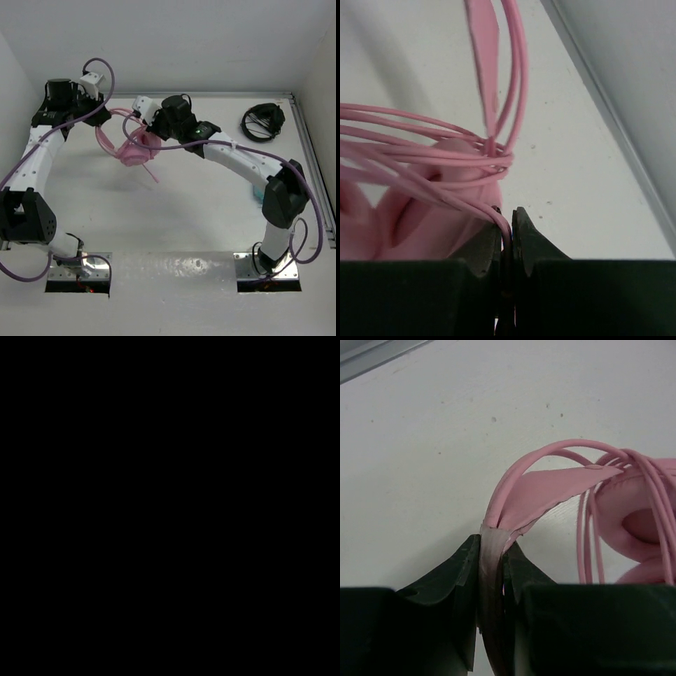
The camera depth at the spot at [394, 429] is 40 cm.
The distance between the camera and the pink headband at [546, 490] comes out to 15 cm.
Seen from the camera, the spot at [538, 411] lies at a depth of 43 cm.
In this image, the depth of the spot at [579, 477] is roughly 16 cm.
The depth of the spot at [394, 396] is 41 cm.
